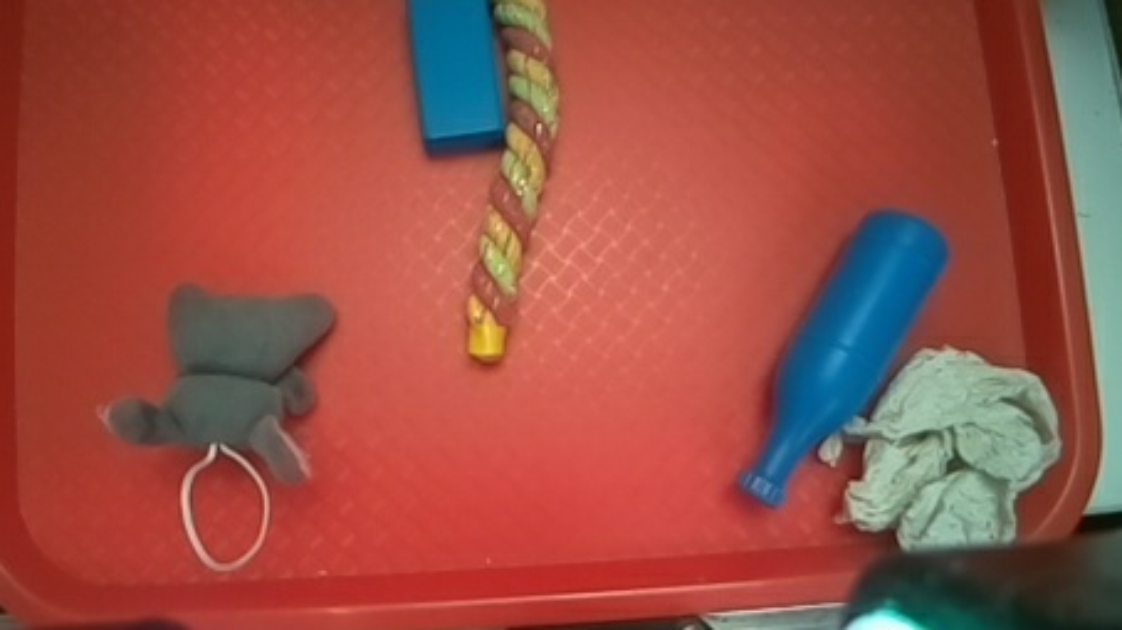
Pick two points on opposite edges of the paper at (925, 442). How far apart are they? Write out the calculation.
Real size ≈ 6.1 cm
Endpoints: (866, 418), (1032, 487)
Size in pixels = √((1032 − 866)² + (487 − 418)²) = 180 px
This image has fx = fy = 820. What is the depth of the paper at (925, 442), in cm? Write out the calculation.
Distance = focal length × real size ÷ size in pixels = 820 × 6.1 ÷ 180 = 27.8 cm
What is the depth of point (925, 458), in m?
0.269
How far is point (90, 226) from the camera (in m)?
0.299
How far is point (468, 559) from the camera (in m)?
0.288
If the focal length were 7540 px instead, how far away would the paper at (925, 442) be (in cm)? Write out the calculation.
Distance = focal length × real size ÷ size in pixels = 7540 × 6.1 ÷ 180 = 255.5 cm
